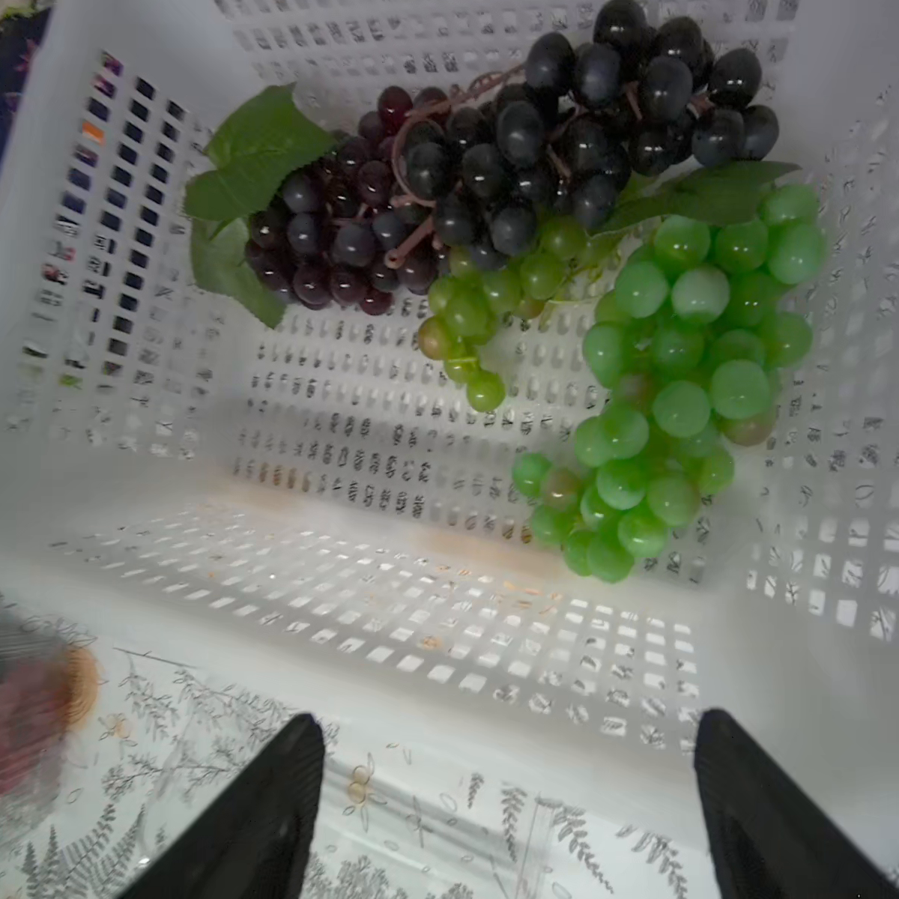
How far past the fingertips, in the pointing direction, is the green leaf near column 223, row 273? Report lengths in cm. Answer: About 21.0 cm, forward only.
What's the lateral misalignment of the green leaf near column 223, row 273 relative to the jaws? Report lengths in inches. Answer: Should be 5.8 in left.
